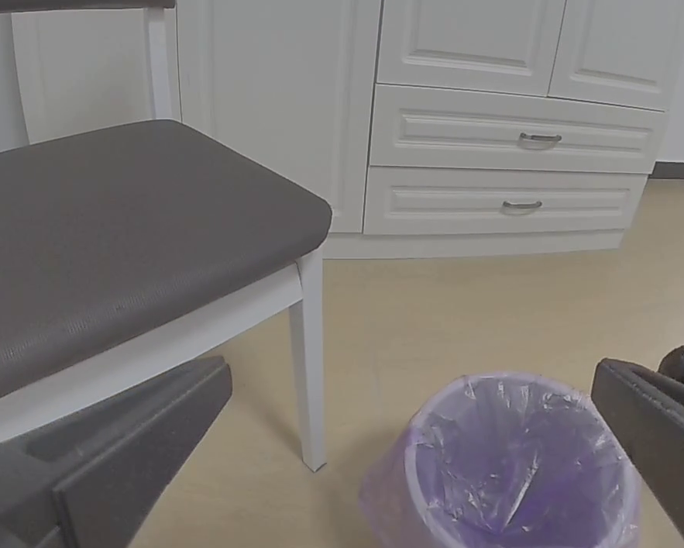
- Find the distance between point (x=400, y=482) and the camera. [cm] Number only.
= 36.9
- How far is point (x=42, y=134) from where the picture was taken in cm? Number only.
= 77.9
- What's the z-distance of point (x=381, y=497) from the camera in cm? Number only.
= 40.1
- distance point (x=381, y=497) and point (x=433, y=251)
[cm] Number only.
= 71.6
- Of point (x=291, y=86) and point (x=433, y=251), which sits deeper in the scene?
= point (x=433, y=251)
